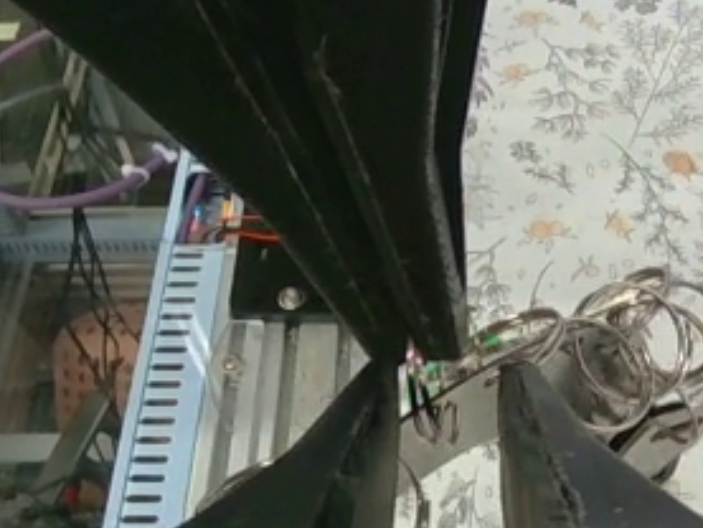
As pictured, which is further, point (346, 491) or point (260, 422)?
point (260, 422)

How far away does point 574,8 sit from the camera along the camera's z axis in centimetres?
71.2

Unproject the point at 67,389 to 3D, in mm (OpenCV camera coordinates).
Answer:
(-153, 68, 559)

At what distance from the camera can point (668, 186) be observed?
0.61 metres

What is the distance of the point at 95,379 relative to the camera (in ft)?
1.84

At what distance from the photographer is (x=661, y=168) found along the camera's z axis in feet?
2.02

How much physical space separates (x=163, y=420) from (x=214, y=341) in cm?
5.3

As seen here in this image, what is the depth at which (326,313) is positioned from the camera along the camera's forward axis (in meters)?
0.56

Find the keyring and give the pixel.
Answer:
[645, 331]

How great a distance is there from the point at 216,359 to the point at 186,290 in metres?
0.05

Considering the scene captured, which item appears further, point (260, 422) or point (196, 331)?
point (196, 331)

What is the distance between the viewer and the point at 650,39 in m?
0.69

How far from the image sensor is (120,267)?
1.986 ft

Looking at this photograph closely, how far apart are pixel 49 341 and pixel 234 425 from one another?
123 millimetres

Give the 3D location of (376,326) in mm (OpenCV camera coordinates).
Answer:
(4, 9, 142)

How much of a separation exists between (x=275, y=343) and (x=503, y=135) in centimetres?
20.7

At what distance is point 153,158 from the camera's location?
2.132ft

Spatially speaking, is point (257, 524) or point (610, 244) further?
point (610, 244)
